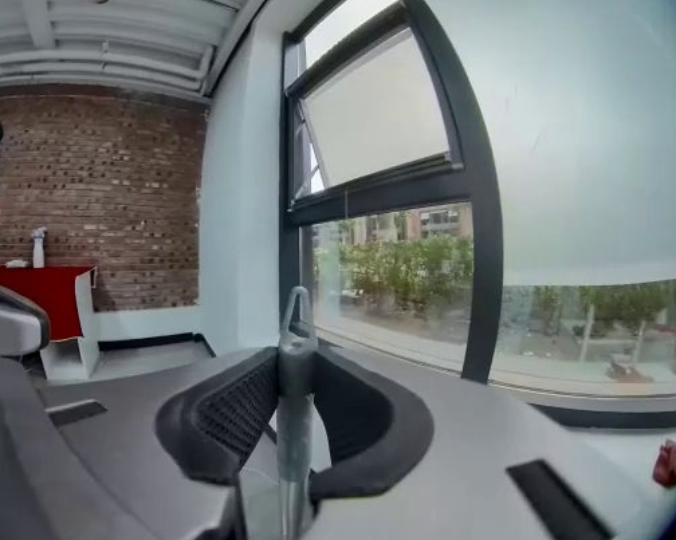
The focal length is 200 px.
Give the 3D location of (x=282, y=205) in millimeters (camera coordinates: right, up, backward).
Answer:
(-320, 376, -1104)

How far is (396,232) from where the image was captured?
0.798 metres

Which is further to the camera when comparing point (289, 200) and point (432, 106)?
point (289, 200)

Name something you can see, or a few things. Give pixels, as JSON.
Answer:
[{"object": "grey handle", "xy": [293, 430]}, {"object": "brick wall", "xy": [99, 188]}, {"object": "red cabinet", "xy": [62, 291]}]

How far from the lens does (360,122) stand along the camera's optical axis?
828 millimetres

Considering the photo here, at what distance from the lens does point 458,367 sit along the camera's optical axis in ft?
2.142

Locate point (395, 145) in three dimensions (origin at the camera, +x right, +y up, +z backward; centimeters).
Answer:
(25.1, 49.9, -73.5)

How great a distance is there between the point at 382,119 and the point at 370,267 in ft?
2.160

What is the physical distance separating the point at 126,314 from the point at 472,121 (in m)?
2.530

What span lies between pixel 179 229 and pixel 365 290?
5.990 ft

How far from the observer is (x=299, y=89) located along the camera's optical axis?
0.950m

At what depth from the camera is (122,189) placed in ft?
3.572

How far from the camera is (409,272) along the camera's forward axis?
778 millimetres

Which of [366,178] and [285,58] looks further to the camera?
[285,58]

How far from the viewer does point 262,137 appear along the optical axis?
3.209ft

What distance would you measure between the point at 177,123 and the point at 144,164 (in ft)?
1.943

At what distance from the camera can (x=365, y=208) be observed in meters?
0.770

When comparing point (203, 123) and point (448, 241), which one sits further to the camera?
point (203, 123)
